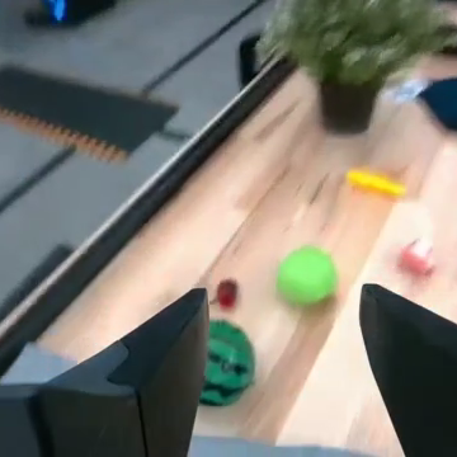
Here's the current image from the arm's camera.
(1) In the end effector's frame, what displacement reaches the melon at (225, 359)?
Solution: 0.9in to the left, then 4.9in down, then 5.6in forward.
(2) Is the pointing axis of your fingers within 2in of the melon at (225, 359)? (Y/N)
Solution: N.
